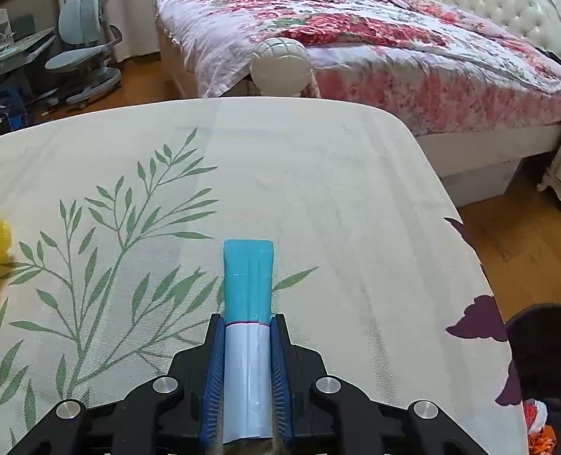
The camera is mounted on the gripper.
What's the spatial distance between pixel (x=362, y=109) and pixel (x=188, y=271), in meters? I get 0.217 m.
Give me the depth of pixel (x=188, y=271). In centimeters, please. About 14.2 cm.
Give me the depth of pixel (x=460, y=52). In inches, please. Approximately 25.1 in.
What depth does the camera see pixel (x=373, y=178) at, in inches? Depth: 7.9 in.
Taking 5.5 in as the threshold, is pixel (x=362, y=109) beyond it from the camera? yes
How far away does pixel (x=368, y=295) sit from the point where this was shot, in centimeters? It's 14.0 cm away.
